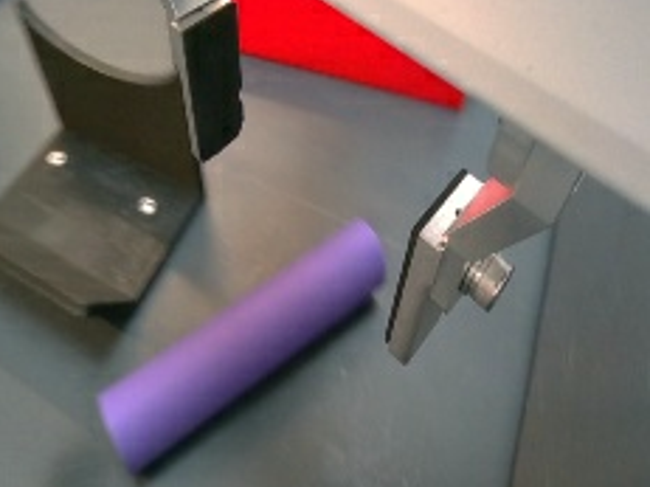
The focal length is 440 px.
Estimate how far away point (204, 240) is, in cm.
27.5
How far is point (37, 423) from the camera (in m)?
0.224
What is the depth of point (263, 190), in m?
0.294
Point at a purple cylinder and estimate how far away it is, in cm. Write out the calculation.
Position in the image: (144, 412)
Opposite edges: (111, 438), (383, 253)
Size in the image = sqrt((383 - 111)^2 + (438 - 253)^2) = 329 px
Physical size ≈ 14.9 cm
Distance = focal length * physical size / size in the image = 440 * 14.9 / 329 = 19.9 cm
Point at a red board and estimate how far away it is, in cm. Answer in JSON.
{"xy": [279, 23], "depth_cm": 33.5}
